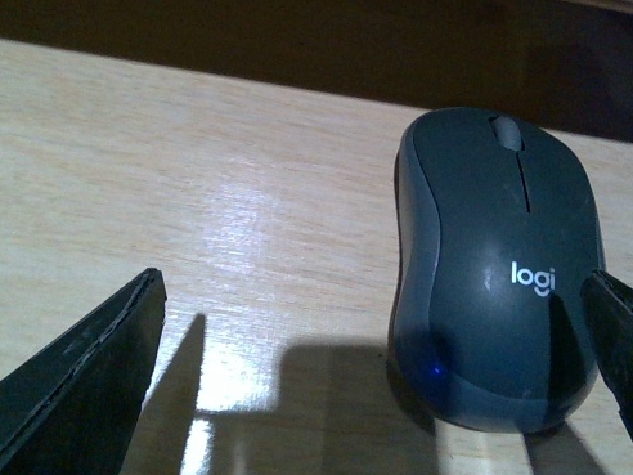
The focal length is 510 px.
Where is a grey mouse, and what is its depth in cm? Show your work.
Pixel: (499, 232)
Endpoints: (492, 430), (503, 114)
Size in pixels = sqrt((503 - 492)**2 + (430 - 114)**2) = 316 px
Actual size ~ 8.7 cm
Depth = focal length * actual size / size in pixels = 510 * 8.7 / 316 = 14.0 cm
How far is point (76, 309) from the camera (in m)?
0.136
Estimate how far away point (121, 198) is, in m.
0.153
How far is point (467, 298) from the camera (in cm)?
12.2
